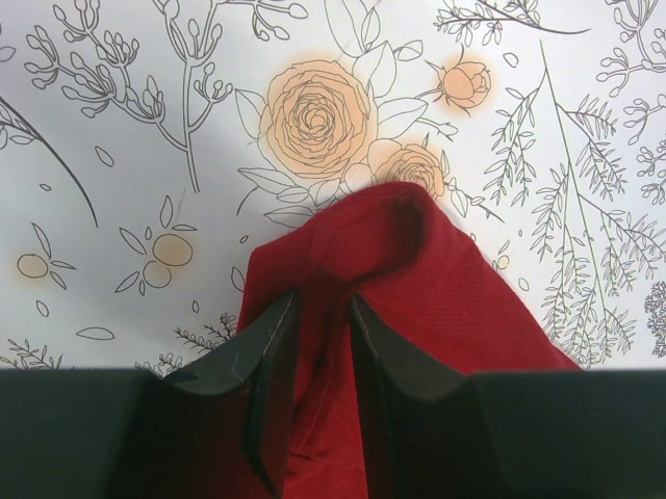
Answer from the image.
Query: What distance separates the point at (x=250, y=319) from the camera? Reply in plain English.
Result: 5.8 inches from the camera.
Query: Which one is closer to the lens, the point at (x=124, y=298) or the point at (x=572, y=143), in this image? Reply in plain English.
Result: the point at (x=124, y=298)
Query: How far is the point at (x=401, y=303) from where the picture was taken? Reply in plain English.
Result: Roughly 6.2 inches.
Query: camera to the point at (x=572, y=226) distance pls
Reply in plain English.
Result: Estimated at 6.9 inches.
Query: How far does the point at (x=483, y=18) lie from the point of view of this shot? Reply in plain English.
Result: Maybe 5.5 inches.
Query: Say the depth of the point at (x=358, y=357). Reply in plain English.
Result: It's 4.6 inches away.
